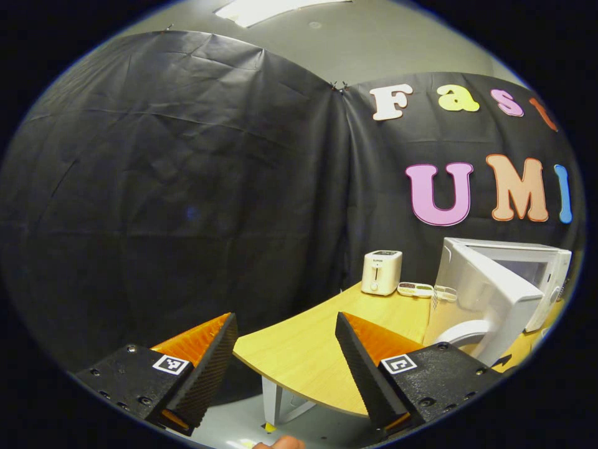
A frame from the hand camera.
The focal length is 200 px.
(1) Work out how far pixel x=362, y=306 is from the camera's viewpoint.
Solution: About 0.542 m
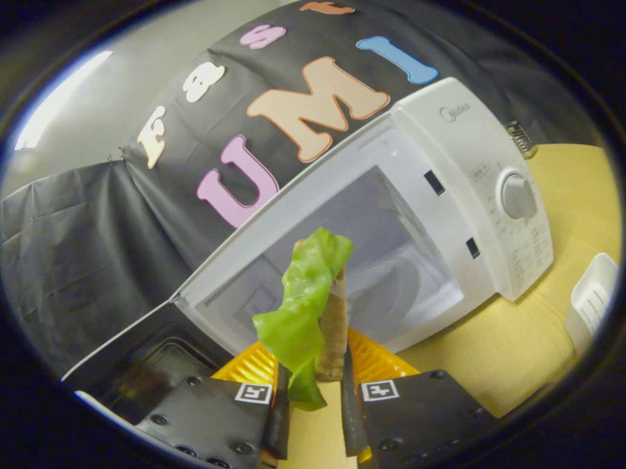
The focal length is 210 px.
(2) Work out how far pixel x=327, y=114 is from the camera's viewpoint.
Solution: About 0.506 m
